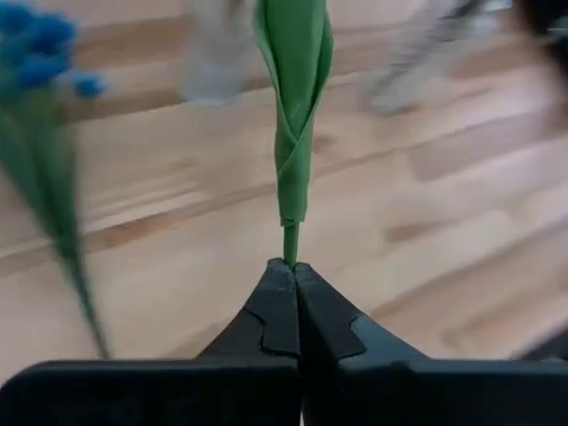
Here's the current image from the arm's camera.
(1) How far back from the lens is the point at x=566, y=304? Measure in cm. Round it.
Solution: The camera sees the point at x=566, y=304 at a depth of 41 cm.
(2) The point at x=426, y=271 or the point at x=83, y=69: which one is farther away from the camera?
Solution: Checking the point at x=426, y=271 against the point at x=83, y=69, the farther from the camera turns out to be the point at x=426, y=271.
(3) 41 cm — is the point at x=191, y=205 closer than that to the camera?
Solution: yes
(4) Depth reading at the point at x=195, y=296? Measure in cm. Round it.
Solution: The estimated depth of the point at x=195, y=296 from the camera is 28 cm.
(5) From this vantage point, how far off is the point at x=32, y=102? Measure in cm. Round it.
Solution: In this image, the depth of the point at x=32, y=102 is roughly 27 cm.
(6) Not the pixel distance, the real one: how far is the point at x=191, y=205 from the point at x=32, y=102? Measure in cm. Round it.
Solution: Straight-line distance, the point at x=191, y=205 to the point at x=32, y=102: 14 cm.
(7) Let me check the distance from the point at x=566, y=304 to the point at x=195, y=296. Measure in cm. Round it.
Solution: The straight-line distance between the point at x=566, y=304 and the point at x=195, y=296 is 38 cm.
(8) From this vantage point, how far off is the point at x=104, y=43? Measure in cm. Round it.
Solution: The depth of the point at x=104, y=43 is 31 cm.
